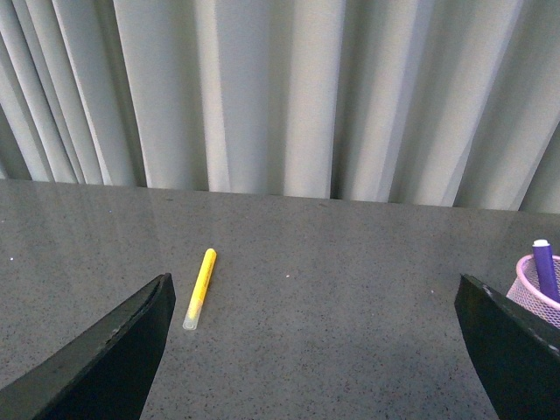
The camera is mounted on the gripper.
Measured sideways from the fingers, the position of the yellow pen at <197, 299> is 10.7 cm to the left.
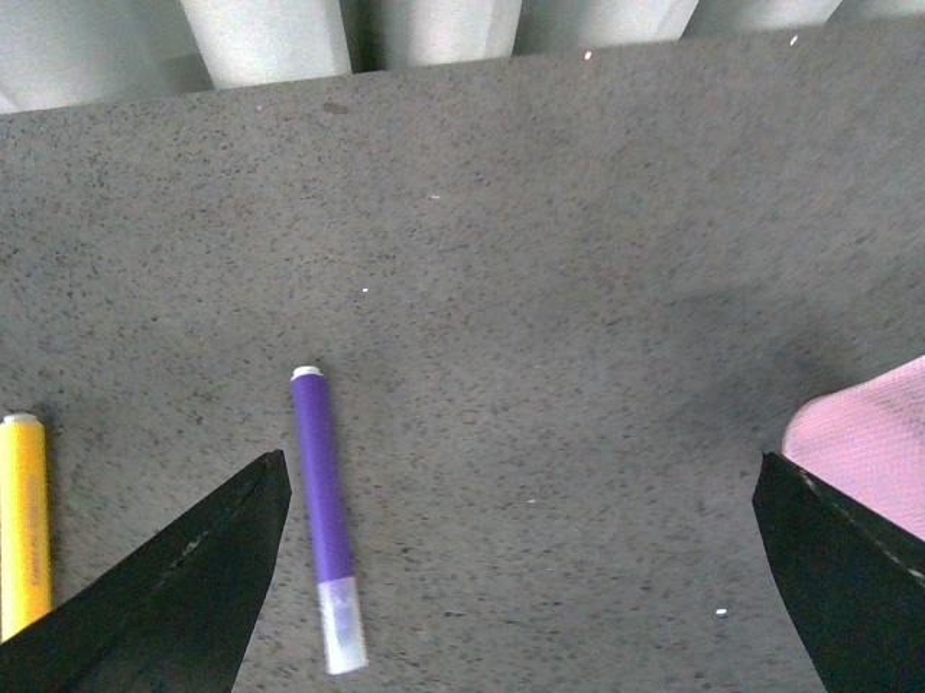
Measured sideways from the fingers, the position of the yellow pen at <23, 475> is 19.2 cm to the left.
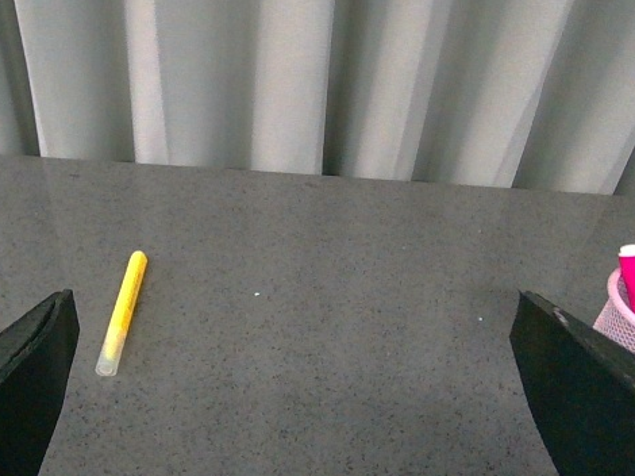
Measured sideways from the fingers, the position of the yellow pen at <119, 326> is 10.3 cm to the left.
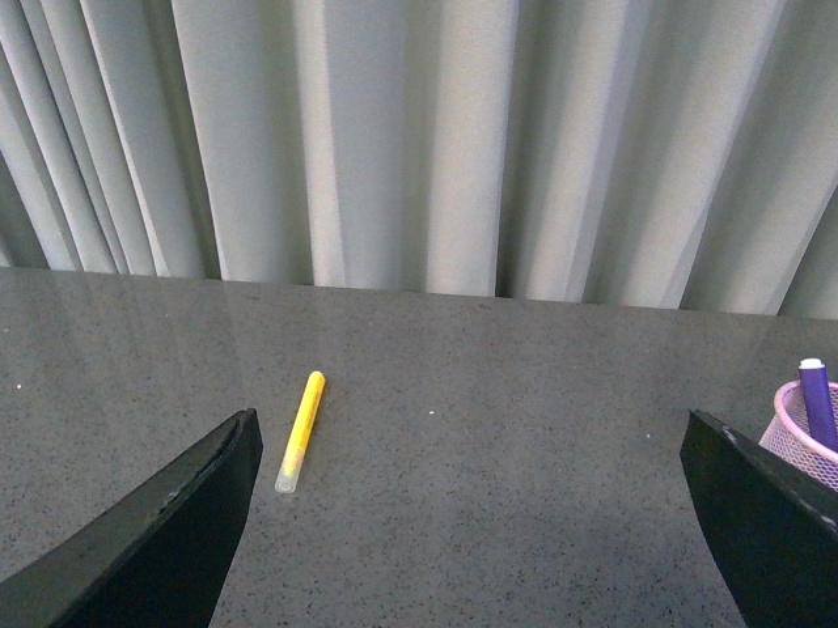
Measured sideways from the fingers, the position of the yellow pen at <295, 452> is 10.7 cm to the left.
